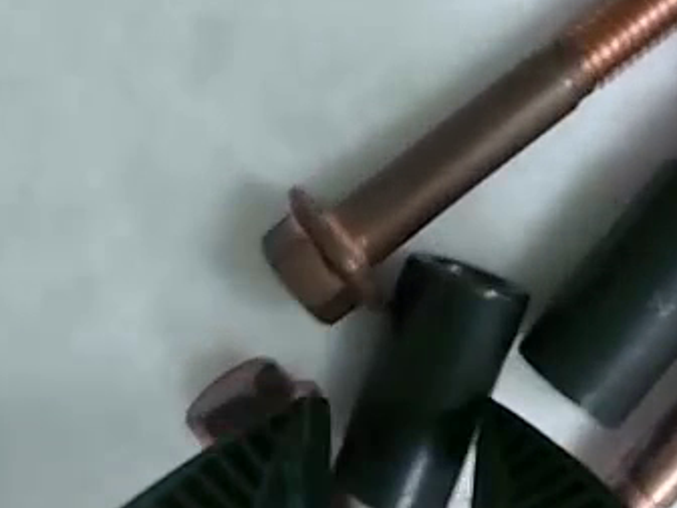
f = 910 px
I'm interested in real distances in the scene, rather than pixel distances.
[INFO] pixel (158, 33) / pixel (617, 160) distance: 0.065 meters
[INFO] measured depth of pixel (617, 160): 0.124 meters
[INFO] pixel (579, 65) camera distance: 0.116 meters
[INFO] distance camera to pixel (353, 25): 0.123 meters
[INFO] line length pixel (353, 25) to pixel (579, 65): 0.030 meters
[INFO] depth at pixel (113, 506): 0.137 meters
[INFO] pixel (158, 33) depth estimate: 0.125 meters
